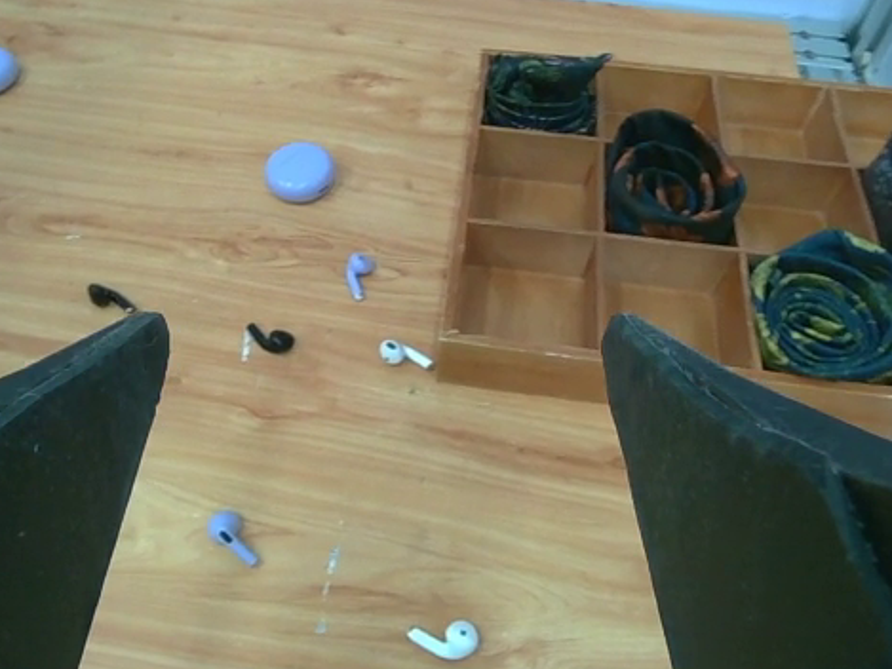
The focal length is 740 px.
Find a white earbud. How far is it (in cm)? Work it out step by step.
Pixel: (461, 641)
Endpoints: (421, 646), (477, 636)
Size in the image = √((477 - 421)² + (646 - 636)²) = 57 px
True size ≈ 2.7 cm
Distance = focal length × true size / size in the image = 740 × 2.7 / 57 = 35.1 cm
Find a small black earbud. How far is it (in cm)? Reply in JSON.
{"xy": [278, 341], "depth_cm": 45.0}
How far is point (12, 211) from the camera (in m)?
0.525
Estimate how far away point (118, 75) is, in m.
0.620
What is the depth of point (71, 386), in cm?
11.0
